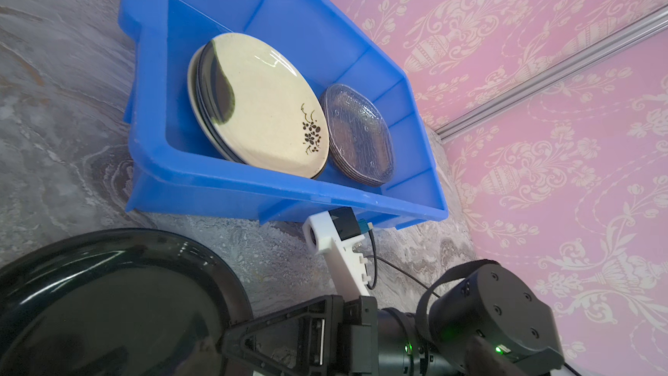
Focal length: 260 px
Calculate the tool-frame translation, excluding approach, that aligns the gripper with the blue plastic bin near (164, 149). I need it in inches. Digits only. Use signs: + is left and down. (3.2, -2.2)
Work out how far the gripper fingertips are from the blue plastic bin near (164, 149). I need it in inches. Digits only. 4.4
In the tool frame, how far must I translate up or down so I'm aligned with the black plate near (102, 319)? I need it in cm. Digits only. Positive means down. 3.5
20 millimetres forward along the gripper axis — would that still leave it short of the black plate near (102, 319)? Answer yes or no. yes
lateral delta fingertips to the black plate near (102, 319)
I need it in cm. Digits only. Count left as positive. 13.7
